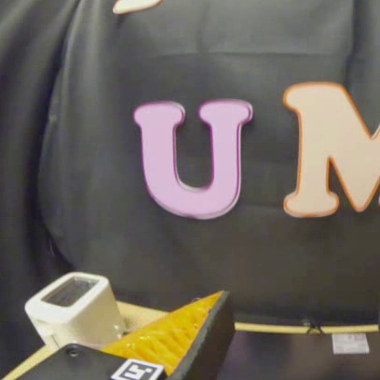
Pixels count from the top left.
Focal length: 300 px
<question>Does the camera see the surface at column 293, row 255 at a greater distance than the small white toaster-like appliance near column 72, row 307?</question>
<answer>Yes</answer>
<question>How far does the camera sit from the surface at column 293, row 30?</question>
<answer>~58.4cm</answer>
<question>Which has the larger depth value, the surface at column 305, row 169 or the surface at column 194, row 144?</question>
<answer>The surface at column 194, row 144</answer>
<question>The surface at column 274, row 65 — depth?</question>
<answer>~60.9cm</answer>
<question>For this image, determine the depth of the surface at column 256, row 312.</question>
<answer>~73.6cm</answer>
<question>Quick one: depth of the surface at column 144, row 71?</question>
<answer>~74.6cm</answer>
<question>Distance, the small white toaster-like appliance near column 72, row 307 to the surface at column 144, row 71?</question>
<answer>~63.9cm</answer>
<question>Roughly how far is the surface at column 194, row 144 from the surface at column 274, row 65 in the actual scene?</question>
<answer>~27.6cm</answer>
